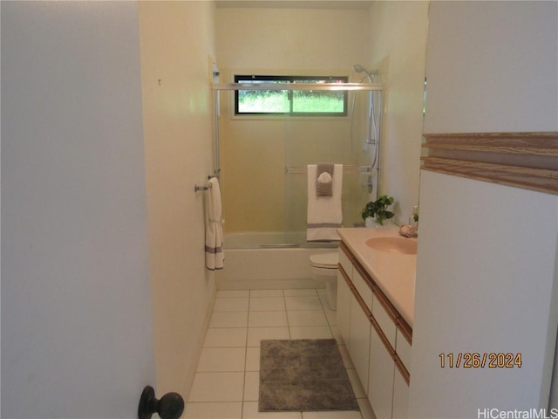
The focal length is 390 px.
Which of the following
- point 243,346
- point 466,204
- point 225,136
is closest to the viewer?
point 466,204

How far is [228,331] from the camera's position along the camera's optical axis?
9.74 ft

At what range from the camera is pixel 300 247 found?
12.6ft

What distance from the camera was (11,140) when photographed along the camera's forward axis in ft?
1.21

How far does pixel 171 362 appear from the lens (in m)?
1.80

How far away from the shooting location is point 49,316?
428 millimetres

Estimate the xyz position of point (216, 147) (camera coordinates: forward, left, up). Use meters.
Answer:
(3.77, 0.60, 0.60)

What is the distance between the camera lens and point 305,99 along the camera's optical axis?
3.85 metres

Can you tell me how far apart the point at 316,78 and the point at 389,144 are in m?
1.27

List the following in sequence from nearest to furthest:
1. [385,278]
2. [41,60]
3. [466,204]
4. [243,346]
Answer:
[41,60], [466,204], [385,278], [243,346]

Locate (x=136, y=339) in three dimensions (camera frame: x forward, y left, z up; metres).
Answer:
(0.70, 0.26, -0.23)

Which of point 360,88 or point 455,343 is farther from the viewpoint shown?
point 360,88

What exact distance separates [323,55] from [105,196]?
13.1ft

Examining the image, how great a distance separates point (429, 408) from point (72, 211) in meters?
0.88

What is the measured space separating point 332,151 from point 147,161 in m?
2.61

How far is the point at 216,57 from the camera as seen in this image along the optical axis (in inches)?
157

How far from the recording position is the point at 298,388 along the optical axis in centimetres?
227

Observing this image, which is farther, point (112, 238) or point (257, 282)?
point (257, 282)

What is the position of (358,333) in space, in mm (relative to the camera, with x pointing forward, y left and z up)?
(2146, -438, -678)

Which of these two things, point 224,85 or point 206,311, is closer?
point 206,311

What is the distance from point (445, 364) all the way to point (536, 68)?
60 cm

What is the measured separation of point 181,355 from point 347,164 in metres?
2.41

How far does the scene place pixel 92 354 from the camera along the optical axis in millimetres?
525
